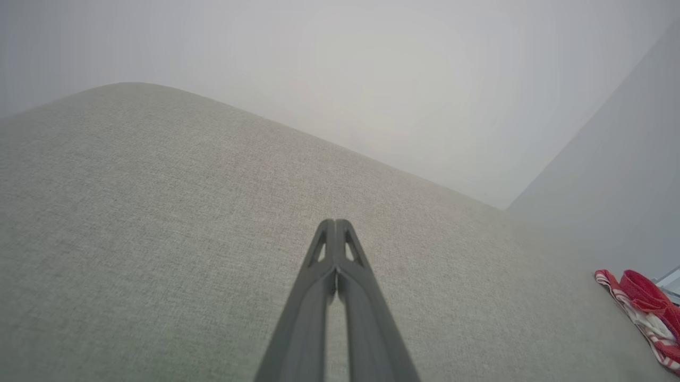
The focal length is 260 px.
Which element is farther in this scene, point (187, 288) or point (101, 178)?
point (101, 178)

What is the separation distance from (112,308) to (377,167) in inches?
14.83

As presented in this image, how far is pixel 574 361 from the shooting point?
260mm

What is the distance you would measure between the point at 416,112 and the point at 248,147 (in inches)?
18.07

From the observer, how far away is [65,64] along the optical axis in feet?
1.926

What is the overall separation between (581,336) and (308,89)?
2.094 feet

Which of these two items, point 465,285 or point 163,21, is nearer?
point 465,285

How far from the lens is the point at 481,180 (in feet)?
2.492

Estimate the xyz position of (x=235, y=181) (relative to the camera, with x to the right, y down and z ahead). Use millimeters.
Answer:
(-110, -1, 289)

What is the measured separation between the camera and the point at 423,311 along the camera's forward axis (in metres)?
0.239

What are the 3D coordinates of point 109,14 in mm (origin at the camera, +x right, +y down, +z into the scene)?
(-483, -360, 538)

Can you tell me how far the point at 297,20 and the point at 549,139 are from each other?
714mm

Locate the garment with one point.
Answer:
[645, 305]

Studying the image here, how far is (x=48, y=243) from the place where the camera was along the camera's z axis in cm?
17.4

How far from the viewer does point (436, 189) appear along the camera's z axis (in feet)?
1.515

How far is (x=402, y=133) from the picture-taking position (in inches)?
26.94

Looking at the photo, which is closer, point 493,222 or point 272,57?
point 493,222

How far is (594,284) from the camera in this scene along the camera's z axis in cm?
40.9
